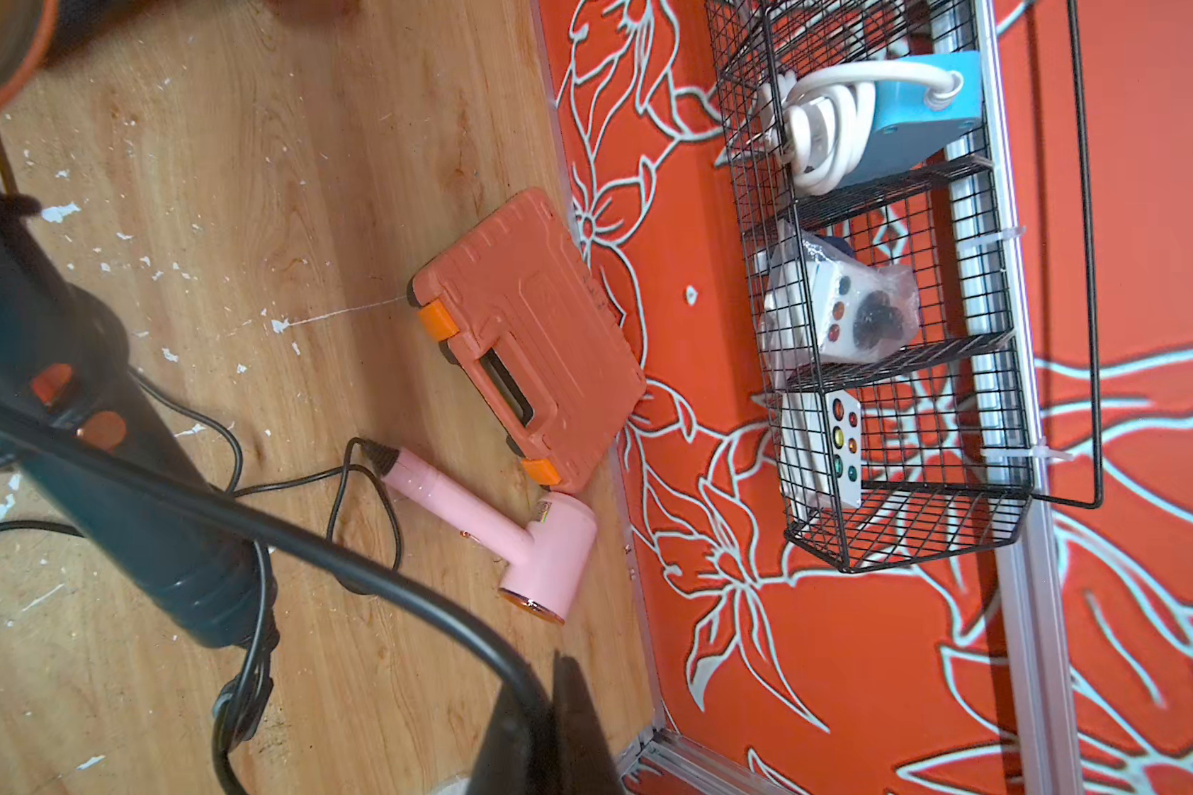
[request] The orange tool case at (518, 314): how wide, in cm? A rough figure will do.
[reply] About 26 cm
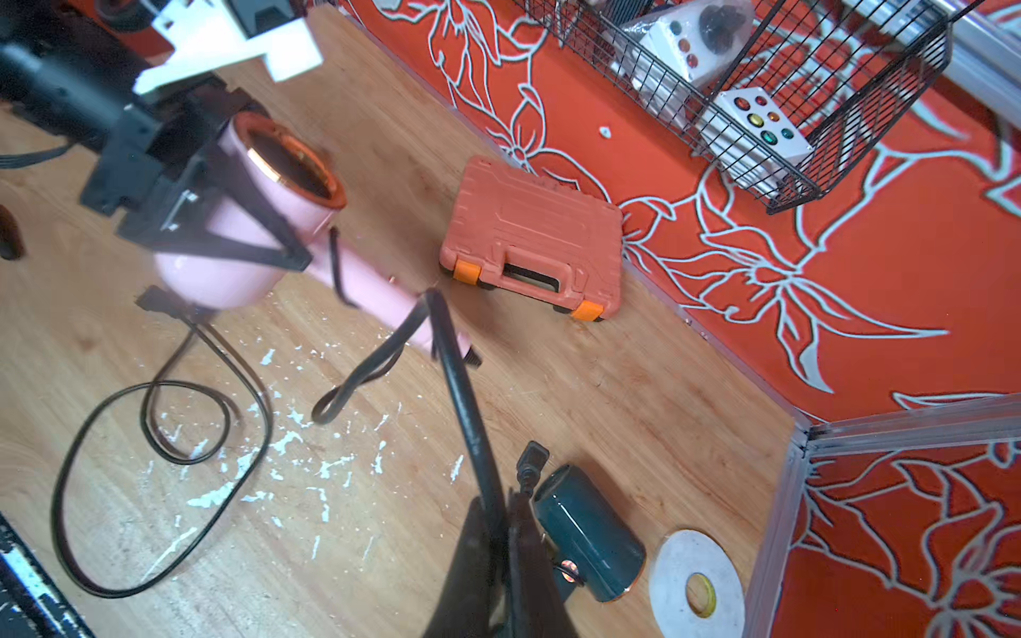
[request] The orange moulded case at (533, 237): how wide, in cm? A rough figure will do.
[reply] About 26 cm
